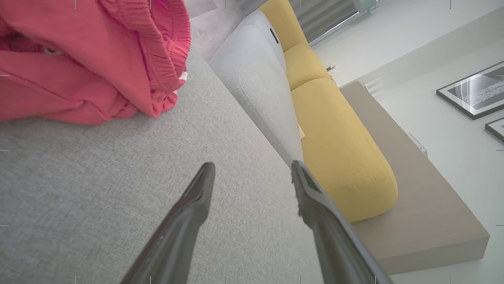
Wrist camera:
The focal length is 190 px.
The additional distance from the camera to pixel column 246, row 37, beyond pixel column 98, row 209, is 91.2 cm.
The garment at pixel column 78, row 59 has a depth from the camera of 10.3 cm.
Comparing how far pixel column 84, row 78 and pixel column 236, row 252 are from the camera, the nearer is pixel column 84, row 78.
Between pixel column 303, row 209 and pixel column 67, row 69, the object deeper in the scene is pixel column 67, row 69.
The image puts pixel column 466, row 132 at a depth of 118.8 cm.
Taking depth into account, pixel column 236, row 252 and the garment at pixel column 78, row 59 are 22.6 cm apart.
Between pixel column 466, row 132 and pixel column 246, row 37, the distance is 152.3 cm.
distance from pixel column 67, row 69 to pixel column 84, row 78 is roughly 1.2 cm
